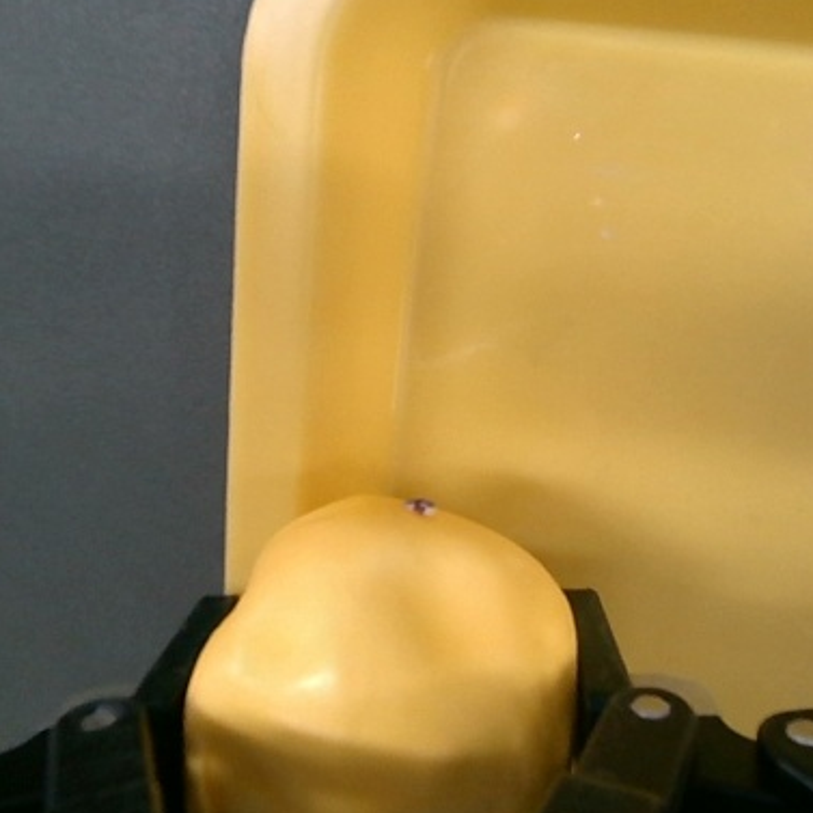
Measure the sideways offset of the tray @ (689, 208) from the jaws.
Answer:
52 mm to the right
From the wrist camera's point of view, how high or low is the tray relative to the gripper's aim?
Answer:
89 mm up
